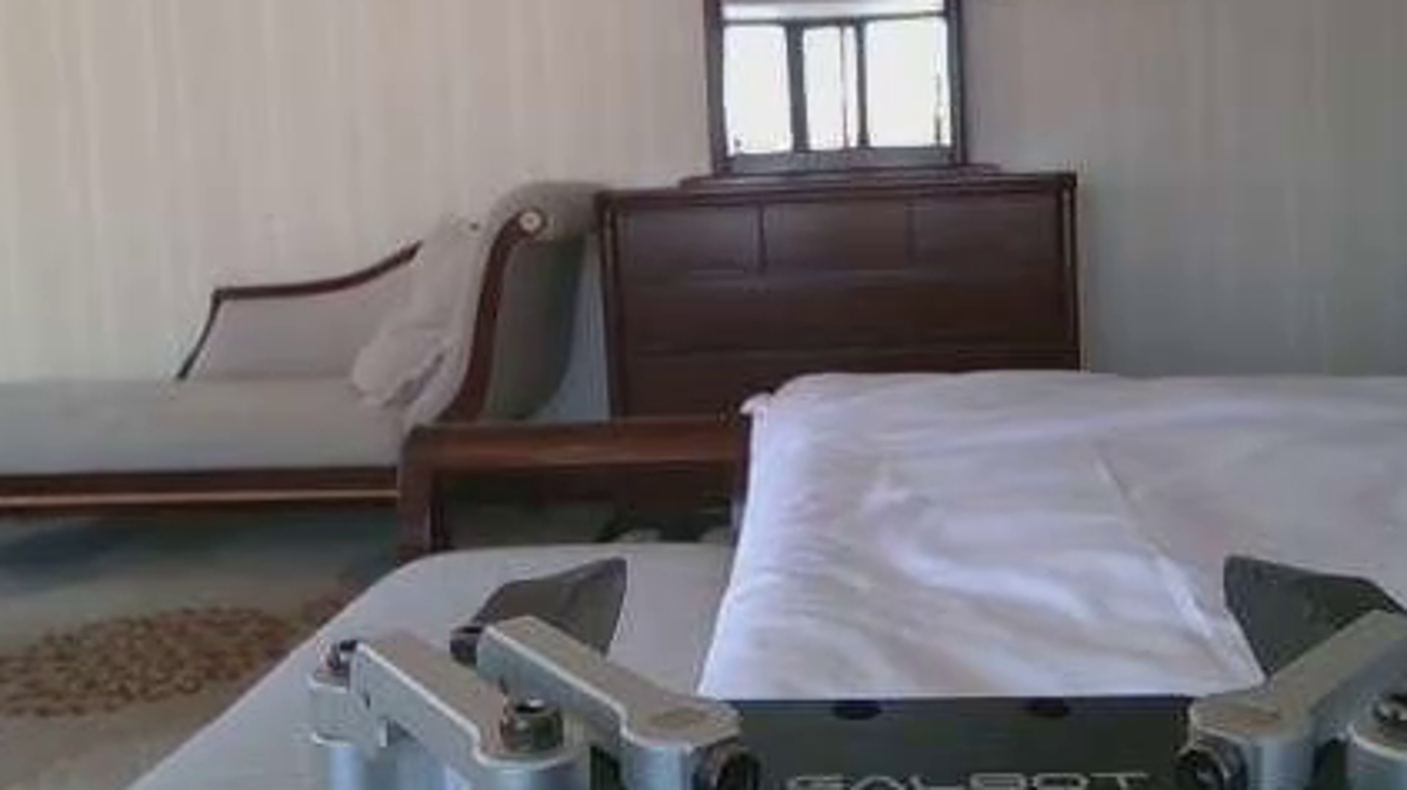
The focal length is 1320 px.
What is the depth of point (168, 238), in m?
3.63
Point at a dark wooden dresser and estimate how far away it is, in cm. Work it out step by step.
Pixel: (751, 285)
Endpoints: (604, 300), (1074, 282)
Size in pixels = sqrt((1074 - 604)**2 + (300 - 282)**2) = 470 px
Actual size ~ 112.5 cm
Depth = focal length * actual size / size in pixels = 1320 * 112.5 / 470 = 316.0 cm
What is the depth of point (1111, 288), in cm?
361.2
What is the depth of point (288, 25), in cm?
357.5
